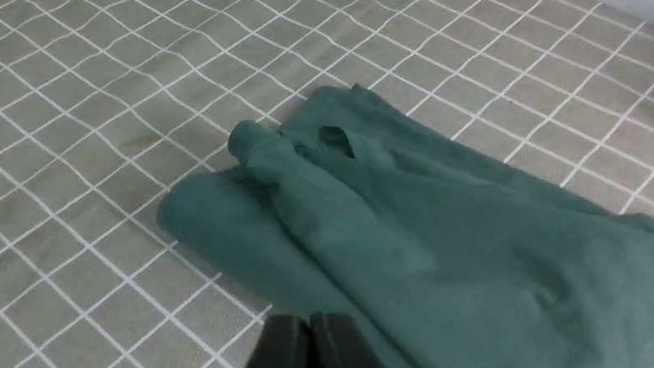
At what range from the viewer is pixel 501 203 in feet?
1.518

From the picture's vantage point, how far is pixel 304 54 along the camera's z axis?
603 mm

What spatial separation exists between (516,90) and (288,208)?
9.47 inches

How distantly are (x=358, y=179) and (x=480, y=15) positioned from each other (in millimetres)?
241

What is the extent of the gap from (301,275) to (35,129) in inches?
9.36

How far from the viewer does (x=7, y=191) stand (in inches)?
19.30

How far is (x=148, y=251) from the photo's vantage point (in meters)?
0.463

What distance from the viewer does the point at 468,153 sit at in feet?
1.712

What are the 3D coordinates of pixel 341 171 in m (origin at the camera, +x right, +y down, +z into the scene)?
(0.009, -0.008, 0.491)

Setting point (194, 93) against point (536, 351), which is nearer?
point (536, 351)

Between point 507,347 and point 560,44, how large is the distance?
318 millimetres

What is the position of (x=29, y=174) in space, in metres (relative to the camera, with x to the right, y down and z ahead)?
(-0.203, -0.007, 0.501)

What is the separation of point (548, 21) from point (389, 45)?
138 mm

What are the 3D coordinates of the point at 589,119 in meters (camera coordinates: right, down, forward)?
(0.193, -0.048, 0.573)

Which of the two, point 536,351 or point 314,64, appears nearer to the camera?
point 536,351

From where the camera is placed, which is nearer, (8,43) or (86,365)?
(86,365)

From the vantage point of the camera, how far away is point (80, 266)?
455mm

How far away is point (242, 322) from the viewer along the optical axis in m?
0.435

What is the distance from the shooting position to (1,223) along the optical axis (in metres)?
0.473

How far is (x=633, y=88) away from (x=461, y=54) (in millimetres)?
131

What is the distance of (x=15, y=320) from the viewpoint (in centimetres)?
42.9
